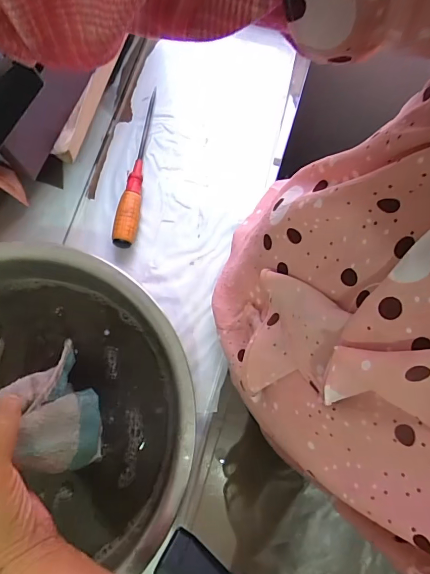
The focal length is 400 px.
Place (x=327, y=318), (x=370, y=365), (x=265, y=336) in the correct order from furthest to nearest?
(x=265, y=336) → (x=327, y=318) → (x=370, y=365)

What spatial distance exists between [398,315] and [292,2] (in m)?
0.159

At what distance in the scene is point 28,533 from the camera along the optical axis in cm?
25.6

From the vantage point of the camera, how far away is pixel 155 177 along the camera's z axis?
52.0 centimetres

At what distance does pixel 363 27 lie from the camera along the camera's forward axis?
164 mm

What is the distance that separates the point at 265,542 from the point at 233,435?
43.4cm

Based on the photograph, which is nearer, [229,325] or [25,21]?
[25,21]

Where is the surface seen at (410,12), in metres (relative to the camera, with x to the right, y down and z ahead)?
(0.076, -0.106, 0.154)

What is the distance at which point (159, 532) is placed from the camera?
0.333 m

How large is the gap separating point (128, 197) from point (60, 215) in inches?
4.00

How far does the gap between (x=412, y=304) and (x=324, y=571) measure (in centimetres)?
70.6

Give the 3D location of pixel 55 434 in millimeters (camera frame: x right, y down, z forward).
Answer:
(-125, 116, 310)

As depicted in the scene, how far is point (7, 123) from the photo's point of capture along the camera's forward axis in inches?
8.27

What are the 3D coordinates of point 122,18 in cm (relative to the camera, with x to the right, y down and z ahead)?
(-3.5, -10.3, 15.2)

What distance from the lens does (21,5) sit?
14.3 cm

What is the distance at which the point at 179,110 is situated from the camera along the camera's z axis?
1.751ft

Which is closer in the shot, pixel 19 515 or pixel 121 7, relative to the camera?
pixel 121 7

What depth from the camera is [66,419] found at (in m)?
0.322

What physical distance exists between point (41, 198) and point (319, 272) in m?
0.394

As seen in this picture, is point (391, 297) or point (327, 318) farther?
point (327, 318)

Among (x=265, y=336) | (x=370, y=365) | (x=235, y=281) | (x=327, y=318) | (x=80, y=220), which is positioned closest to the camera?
(x=370, y=365)

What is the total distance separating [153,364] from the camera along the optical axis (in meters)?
0.418

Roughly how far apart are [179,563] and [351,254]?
0.765 ft
